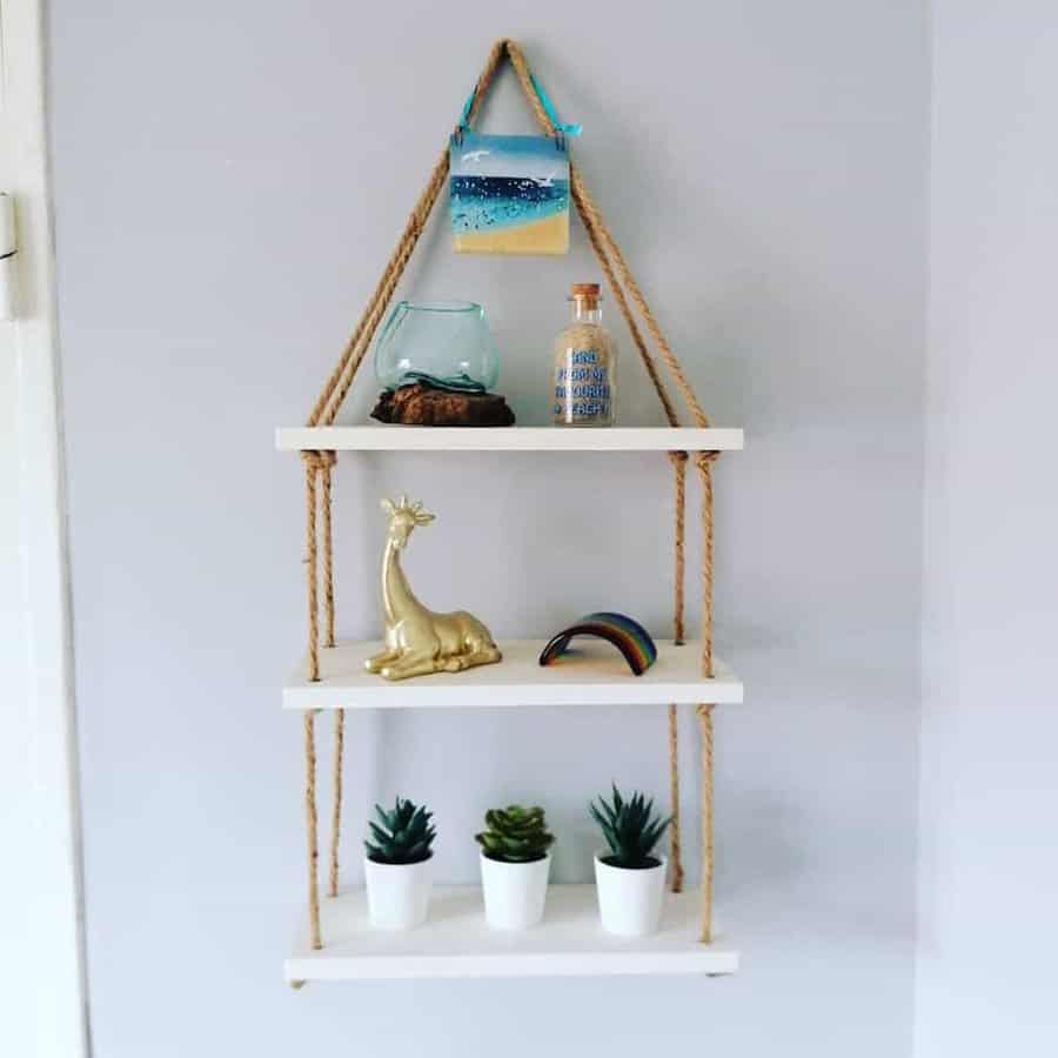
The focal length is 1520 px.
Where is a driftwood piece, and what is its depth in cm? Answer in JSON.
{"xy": [441, 407], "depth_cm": 131.7}
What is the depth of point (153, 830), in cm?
145.0
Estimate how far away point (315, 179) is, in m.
1.426
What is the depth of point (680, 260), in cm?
144.4
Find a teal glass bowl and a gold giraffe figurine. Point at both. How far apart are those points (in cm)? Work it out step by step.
Teal glass bowl: at (437, 346), depth: about 135.4 cm
Gold giraffe figurine: at (420, 623), depth: about 133.7 cm
Difference in the image plane: about 24.6 cm
Depth difference = 135.4 - 133.7 = 1.7 cm
Distance = sqrt(difference in the image plane^2 + depth difference^2) = sqrt(24.6^2 + 1.7^2) = 24.7 cm
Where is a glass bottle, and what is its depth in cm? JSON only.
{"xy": [584, 365], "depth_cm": 134.6}
